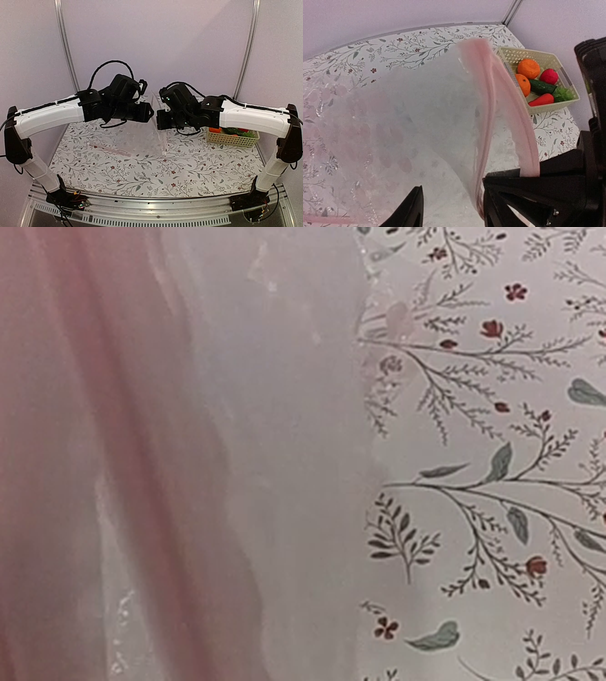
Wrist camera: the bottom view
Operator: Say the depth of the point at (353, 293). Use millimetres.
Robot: approximately 452 millimetres
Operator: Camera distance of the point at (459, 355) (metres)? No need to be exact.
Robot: approximately 0.40 metres
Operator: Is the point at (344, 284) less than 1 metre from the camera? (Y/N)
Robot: Y
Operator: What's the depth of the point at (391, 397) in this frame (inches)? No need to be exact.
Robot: approximately 15 inches
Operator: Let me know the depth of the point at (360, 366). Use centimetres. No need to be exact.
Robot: approximately 41 centimetres
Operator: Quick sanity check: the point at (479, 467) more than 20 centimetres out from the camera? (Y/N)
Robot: Y
